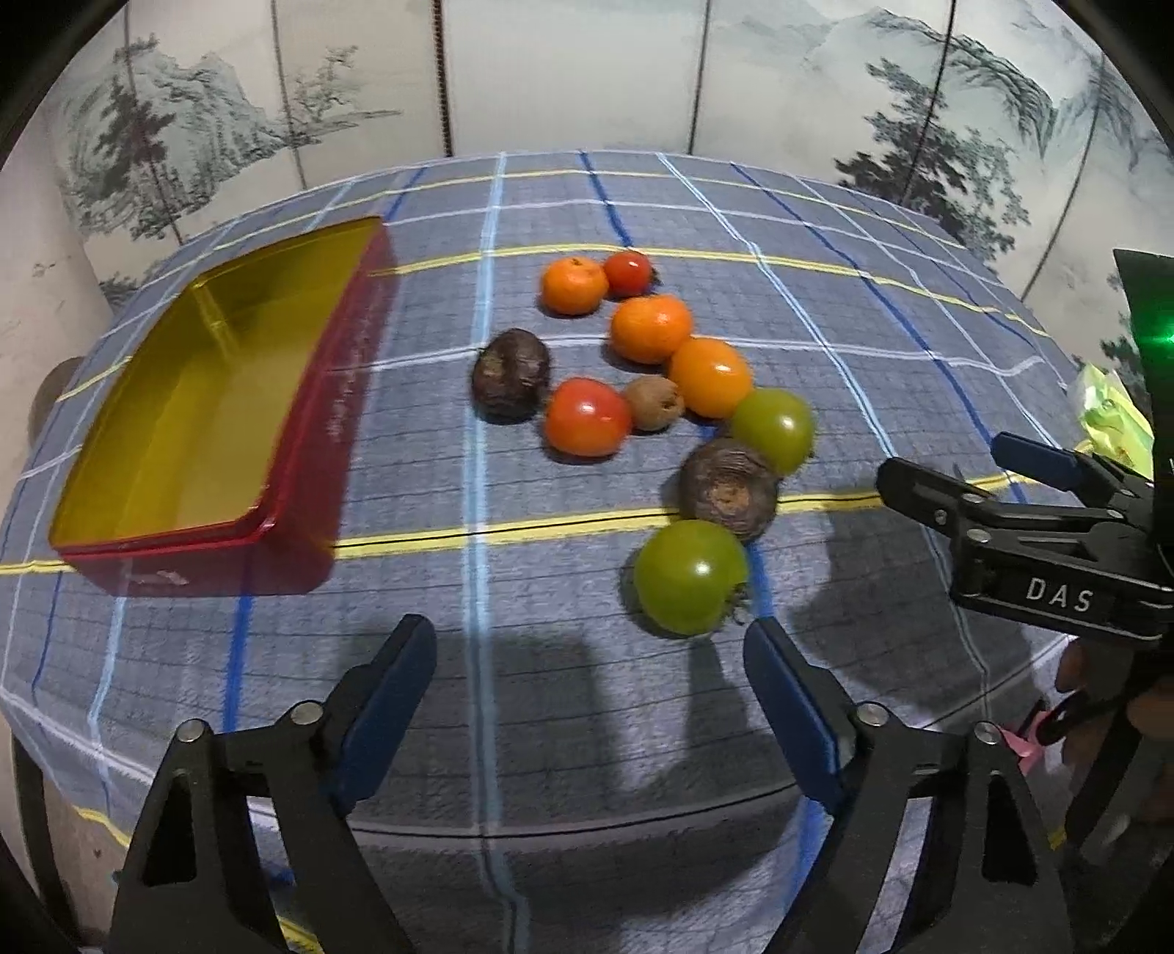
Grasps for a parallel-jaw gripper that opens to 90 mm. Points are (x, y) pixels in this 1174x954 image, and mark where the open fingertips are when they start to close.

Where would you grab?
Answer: [[512, 439], [708, 418]]

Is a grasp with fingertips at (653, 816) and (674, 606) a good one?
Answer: No

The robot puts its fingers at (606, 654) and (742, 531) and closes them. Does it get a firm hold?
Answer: Yes

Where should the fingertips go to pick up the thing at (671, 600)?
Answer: [[611, 547], [754, 633]]

